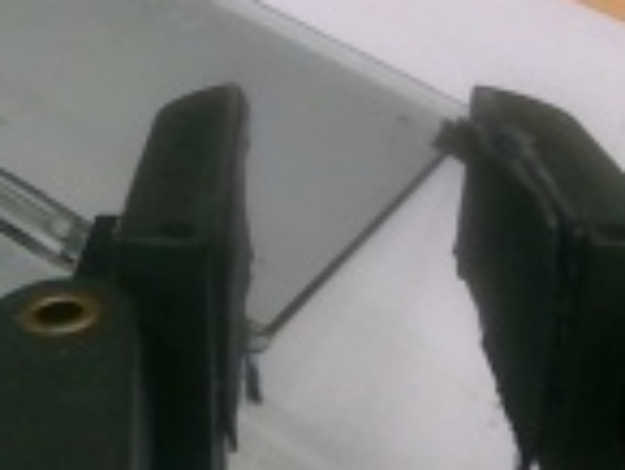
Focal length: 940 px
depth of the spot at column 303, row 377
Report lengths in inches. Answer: 7.0 in
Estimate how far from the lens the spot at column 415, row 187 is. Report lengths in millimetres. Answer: 218 mm
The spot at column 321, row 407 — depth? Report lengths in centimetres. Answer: 17.4 cm
